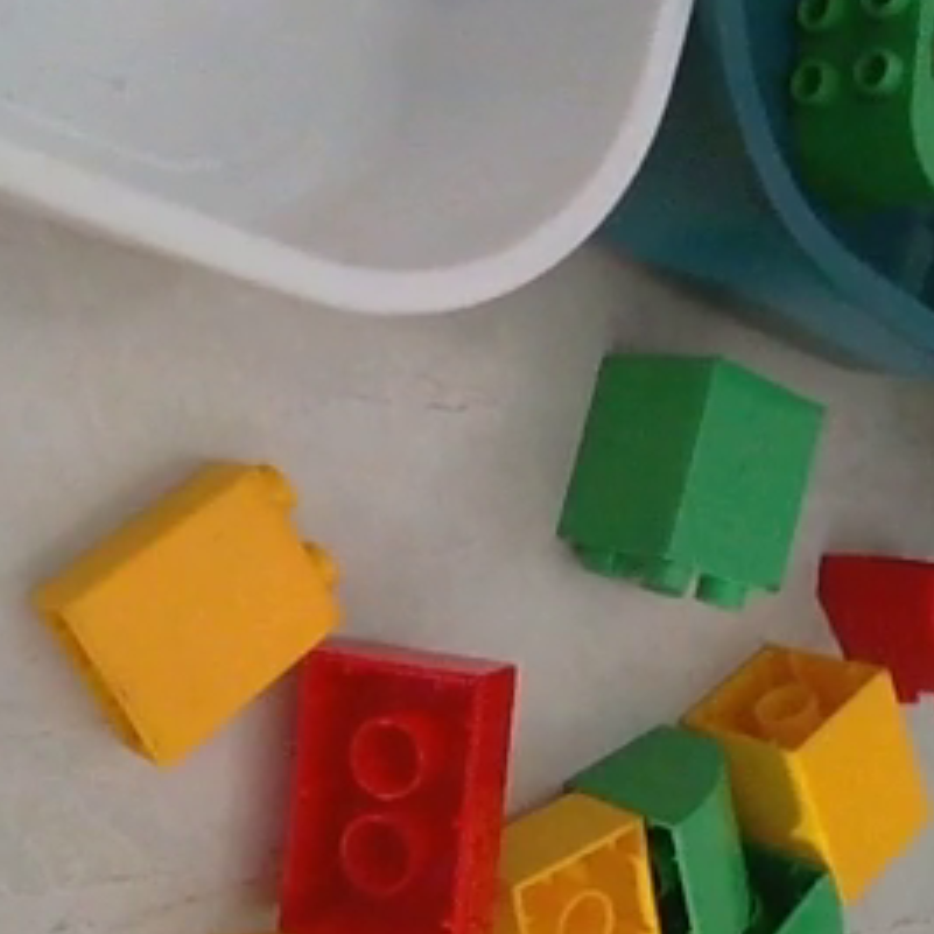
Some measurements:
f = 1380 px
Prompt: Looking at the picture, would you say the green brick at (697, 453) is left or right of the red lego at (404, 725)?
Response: Right

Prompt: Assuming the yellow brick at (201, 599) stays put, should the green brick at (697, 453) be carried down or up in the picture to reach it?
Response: Down

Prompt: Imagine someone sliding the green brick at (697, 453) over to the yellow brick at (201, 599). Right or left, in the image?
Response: Left

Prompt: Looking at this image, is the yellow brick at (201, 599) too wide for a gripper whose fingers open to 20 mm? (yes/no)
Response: Yes

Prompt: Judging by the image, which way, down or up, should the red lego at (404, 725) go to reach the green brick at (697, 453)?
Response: Up

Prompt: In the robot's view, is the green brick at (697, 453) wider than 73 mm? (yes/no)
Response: No

